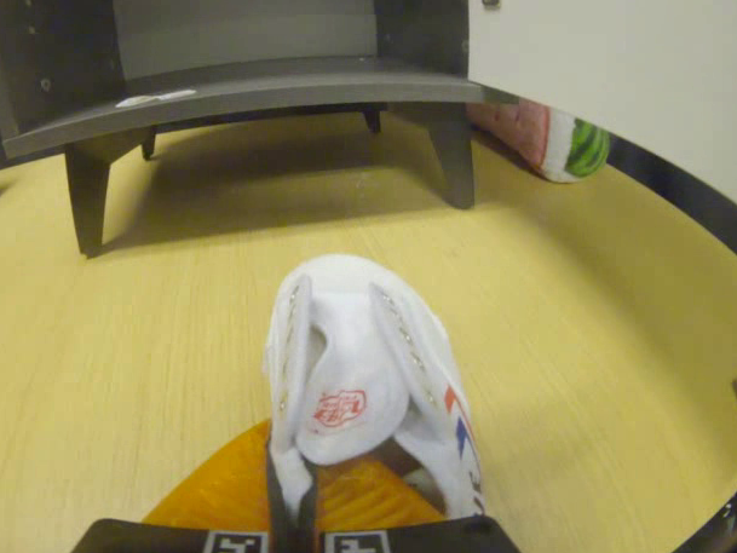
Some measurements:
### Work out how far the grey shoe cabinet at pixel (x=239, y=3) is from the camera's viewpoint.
The depth is 36.0 centimetres.

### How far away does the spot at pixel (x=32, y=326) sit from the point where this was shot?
Estimated at 19.1 centimetres.

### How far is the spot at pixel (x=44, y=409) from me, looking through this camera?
I'd say 14.3 centimetres.

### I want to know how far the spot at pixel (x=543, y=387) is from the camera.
18.5 centimetres.

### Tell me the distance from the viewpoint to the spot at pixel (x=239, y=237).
It's roughly 29.3 centimetres from the lens.

